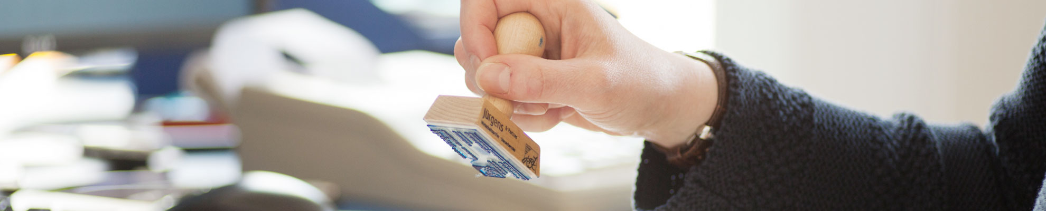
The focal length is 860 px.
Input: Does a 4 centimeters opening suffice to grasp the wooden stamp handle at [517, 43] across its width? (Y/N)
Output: Y
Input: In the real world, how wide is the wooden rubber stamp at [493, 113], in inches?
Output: Best guess: 2 inches.
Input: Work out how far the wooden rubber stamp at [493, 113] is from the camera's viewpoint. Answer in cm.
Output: The camera is 42 centimeters from the wooden rubber stamp at [493, 113].
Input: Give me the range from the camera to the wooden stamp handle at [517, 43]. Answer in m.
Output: The camera is 0.46 meters from the wooden stamp handle at [517, 43].
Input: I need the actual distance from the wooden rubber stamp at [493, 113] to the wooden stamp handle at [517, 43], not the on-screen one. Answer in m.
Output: Roughly 0.06 meters in a straight line.
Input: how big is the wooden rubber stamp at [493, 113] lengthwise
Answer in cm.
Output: Somewhere around 8 centimeters.
